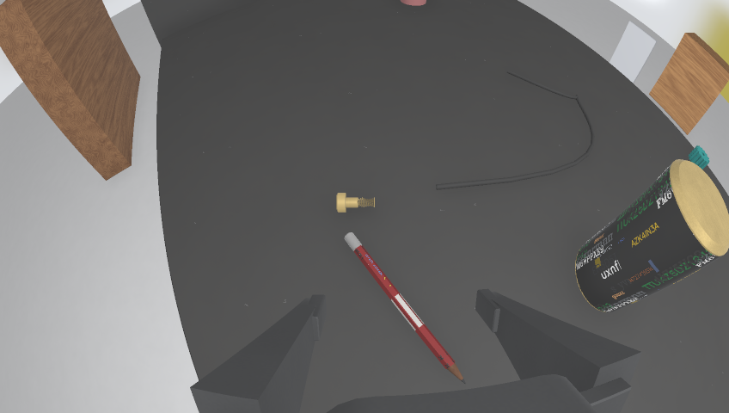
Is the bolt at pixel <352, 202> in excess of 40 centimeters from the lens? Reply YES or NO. NO
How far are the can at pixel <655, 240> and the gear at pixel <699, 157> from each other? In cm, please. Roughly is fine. 37 centimeters
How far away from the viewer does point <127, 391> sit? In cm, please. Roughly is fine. 62 centimeters
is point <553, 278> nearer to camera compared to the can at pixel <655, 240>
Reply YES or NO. NO
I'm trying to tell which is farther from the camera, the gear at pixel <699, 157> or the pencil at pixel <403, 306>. the gear
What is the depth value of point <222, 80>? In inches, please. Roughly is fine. 13 inches
